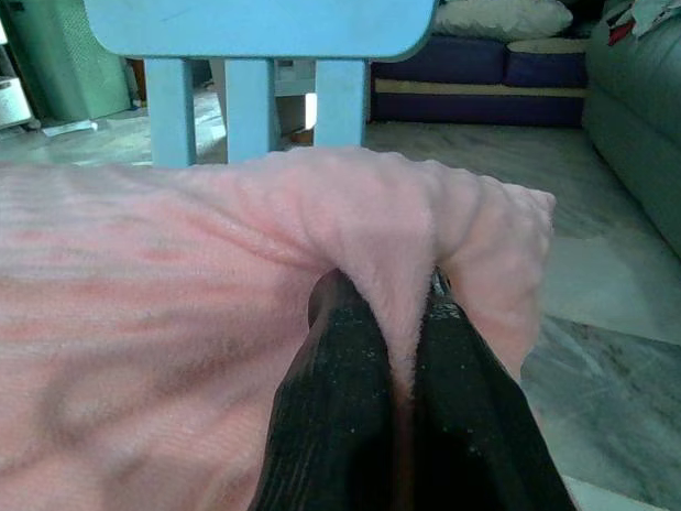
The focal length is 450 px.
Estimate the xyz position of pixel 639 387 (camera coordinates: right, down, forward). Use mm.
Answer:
(448, 197, 669)

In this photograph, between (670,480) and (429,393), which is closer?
(429,393)

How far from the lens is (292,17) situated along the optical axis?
383 mm

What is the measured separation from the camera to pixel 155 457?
8.5 cm

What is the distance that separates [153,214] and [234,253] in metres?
0.04

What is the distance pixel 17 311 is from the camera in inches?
4.42

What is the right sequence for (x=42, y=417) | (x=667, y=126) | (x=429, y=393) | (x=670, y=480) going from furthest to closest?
1. (x=667, y=126)
2. (x=670, y=480)
3. (x=42, y=417)
4. (x=429, y=393)

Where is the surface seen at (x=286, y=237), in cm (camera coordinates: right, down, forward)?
(-1.3, -0.4, 10.8)

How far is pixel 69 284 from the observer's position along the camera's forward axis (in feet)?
0.38

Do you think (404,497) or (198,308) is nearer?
(404,497)

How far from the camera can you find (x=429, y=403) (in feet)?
0.20

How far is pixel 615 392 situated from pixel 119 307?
29.31 inches

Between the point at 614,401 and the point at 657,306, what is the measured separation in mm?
274

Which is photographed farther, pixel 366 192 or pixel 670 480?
pixel 670 480

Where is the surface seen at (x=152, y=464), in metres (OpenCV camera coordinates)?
(-0.035, 0.039, 0.085)

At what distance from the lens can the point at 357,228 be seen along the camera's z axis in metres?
0.09

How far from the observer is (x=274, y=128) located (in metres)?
0.43

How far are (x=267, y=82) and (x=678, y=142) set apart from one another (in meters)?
0.80

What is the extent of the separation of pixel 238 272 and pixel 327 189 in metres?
0.03

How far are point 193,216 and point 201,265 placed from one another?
0.064ft

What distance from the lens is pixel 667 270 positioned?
0.89 metres

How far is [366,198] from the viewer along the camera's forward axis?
0.10m

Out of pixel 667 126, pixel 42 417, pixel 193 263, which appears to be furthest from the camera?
pixel 667 126
